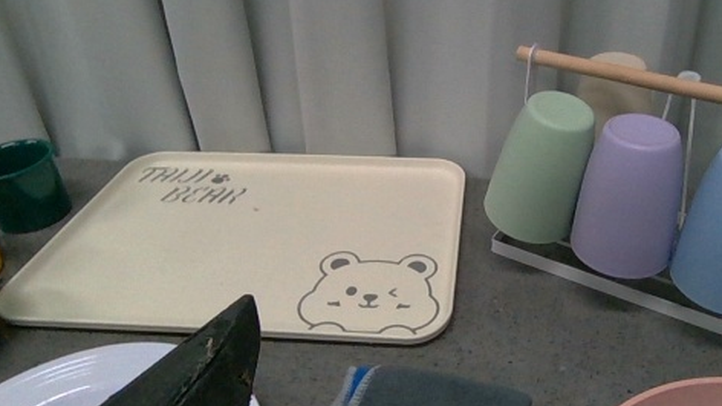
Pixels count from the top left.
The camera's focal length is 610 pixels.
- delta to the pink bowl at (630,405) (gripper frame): right: 3.3 inches; down: 7.1 inches; forward: 5.1 inches
